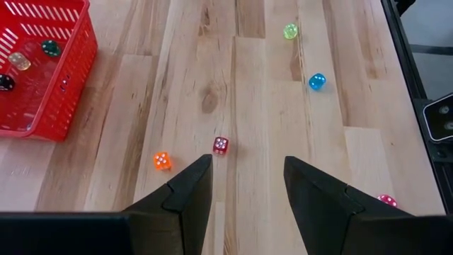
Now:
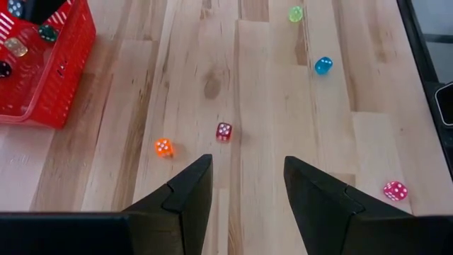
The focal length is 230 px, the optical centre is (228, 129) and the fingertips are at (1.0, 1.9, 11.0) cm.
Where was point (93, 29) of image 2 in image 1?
[95, 44]
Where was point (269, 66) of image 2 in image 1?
[265, 82]
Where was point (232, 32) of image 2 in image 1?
[229, 48]
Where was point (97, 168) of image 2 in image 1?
[96, 180]
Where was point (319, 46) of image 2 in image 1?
[313, 63]
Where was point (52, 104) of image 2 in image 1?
[54, 118]
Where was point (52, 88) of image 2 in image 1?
[55, 102]
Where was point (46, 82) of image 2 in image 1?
[50, 96]
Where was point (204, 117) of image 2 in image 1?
[201, 131]
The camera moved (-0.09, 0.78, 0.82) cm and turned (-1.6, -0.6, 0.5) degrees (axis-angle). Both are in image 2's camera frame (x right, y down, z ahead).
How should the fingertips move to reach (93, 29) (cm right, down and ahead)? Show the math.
Same point in image 1: (95, 44)
Lens distortion: small
With the camera's turn undone = (95, 44) rotated by (1.6, 0.6, -0.5) degrees = (96, 38)
Disparity in y = 38 - 29 = 9 px, too small to triangulate
Depth by eye ≈ 26.1 cm
Right of the camera ≈ -15.5 cm
Down from the camera ≈ -11.5 cm
Offset = (right, down, depth) - fingertips = (-15.5, -11.5, 26.1) - (1.0, 1.9, 11.0) = (-16.5, -13.4, 15.1) cm
Between the fingers? no
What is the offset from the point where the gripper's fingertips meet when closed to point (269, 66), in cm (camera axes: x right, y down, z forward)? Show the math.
Same point in image 1: (265, 82)
Lens distortion: small
With the camera's turn undone = (265, 82) rotated by (1.6, 0.6, -0.5) degrees = (267, 75)
Disparity in y = 75 - 66 = 9 px, too small to triangulate
Depth by eye ≈ 27.0 cm
Right of the camera = (x - centre x) × depth / focal length = (269 - 228) × 27.0 / 230 = 4.8 cm
Down from the camera = (y - centre y) × depth / focal length = (66 - 129) × 27.0 / 230 = -7.4 cm
Offset = (right, down, depth) - fingertips = (4.8, -7.4, 27.0) - (1.0, 1.9, 11.0) = (3.8, -9.3, 16.0) cm
Between the fingers? no
